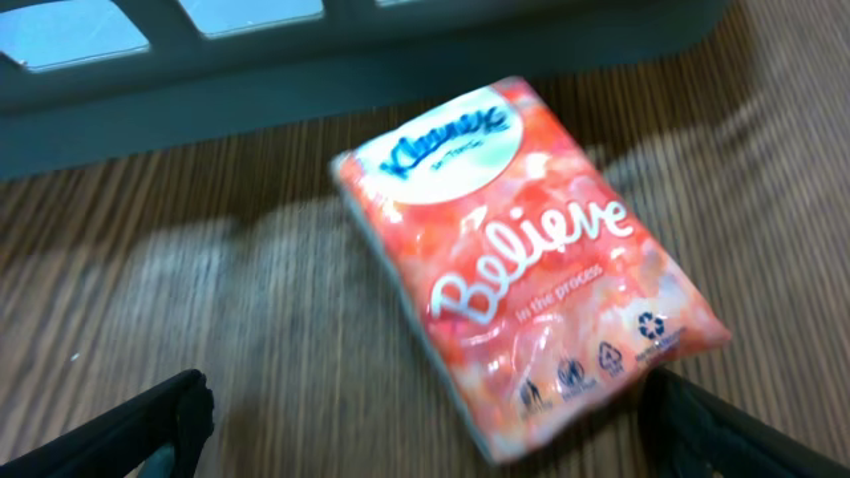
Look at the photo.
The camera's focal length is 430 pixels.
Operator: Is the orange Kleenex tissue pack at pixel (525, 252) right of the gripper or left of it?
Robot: Right!
